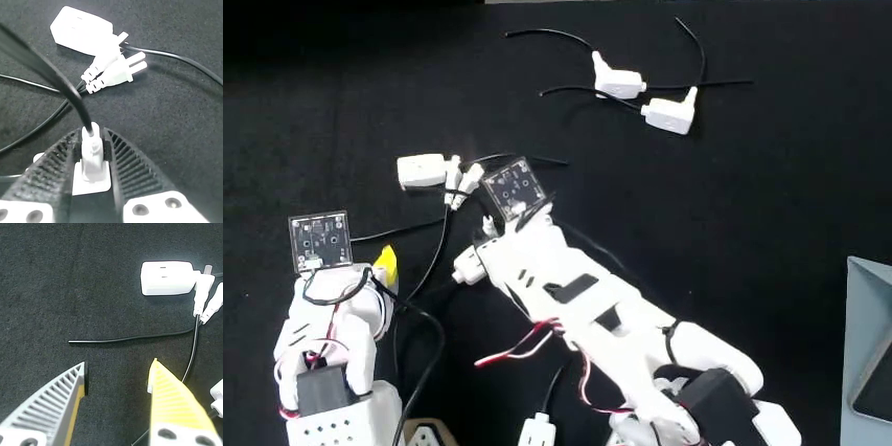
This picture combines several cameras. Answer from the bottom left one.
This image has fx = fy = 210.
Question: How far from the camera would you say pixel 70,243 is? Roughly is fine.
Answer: around 25 cm

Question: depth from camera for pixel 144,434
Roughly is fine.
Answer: around 17 cm

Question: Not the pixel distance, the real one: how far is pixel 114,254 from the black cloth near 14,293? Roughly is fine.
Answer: around 12 cm

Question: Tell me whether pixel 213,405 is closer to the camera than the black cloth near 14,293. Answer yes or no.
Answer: yes

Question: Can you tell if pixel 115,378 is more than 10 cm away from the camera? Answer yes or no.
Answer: yes

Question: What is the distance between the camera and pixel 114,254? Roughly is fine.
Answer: around 24 cm

